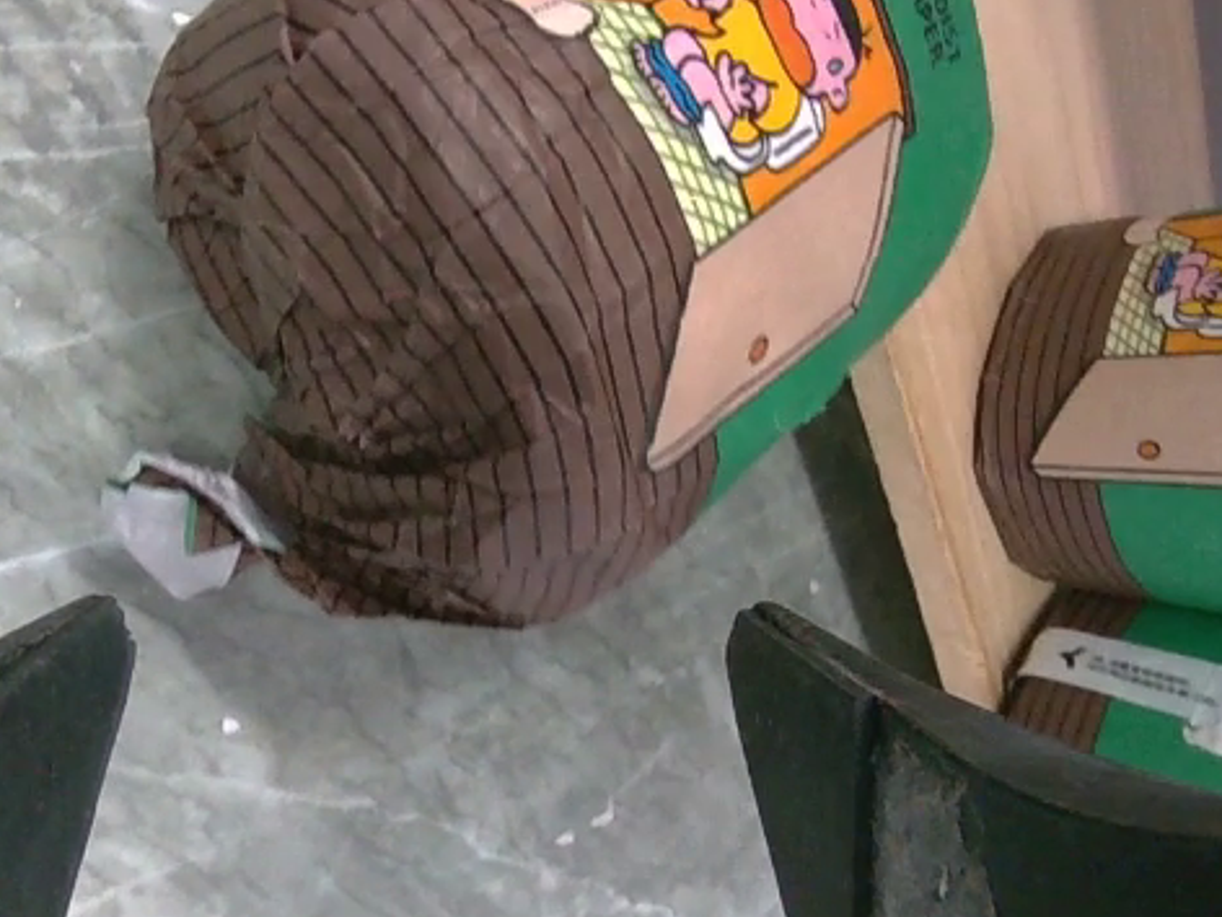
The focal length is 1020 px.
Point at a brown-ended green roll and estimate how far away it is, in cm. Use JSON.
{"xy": [1130, 374], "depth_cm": 24.8}
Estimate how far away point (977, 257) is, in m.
0.269
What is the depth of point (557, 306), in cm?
13.8
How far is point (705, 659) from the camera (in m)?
0.327
